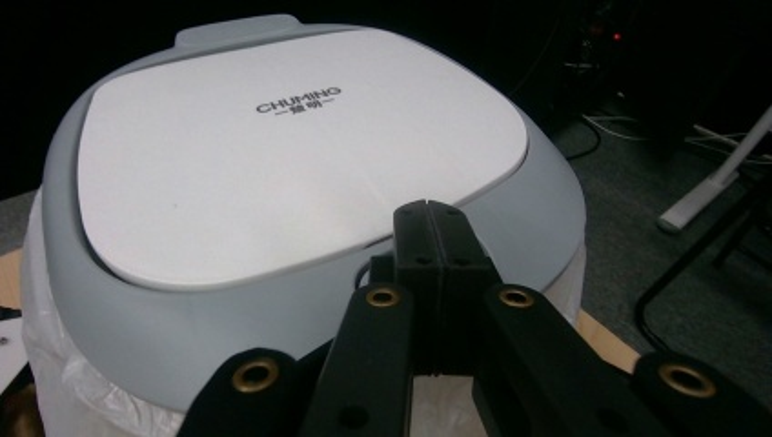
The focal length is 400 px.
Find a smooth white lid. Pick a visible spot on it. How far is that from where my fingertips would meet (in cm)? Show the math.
Where the fingertips would meet: pixel (416, 241), depth ≈ 11.2 cm
Smooth white lid: pixel (232, 193), depth ≈ 13.0 cm
Ahead = object depth - fingertip depth = 13.0 - 11.2 = 1.8 cm
Right of the fingertips ≈ -5.9 cm
Down from the fingertips ≈ -1.4 cm
Straight-line distance = √(ahead² + right² + down²) = √(1.8² + (-5.9)² + (-1.4)²) = 6.3 cm
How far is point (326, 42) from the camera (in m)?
0.21
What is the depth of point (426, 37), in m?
1.42
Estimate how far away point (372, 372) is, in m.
0.06
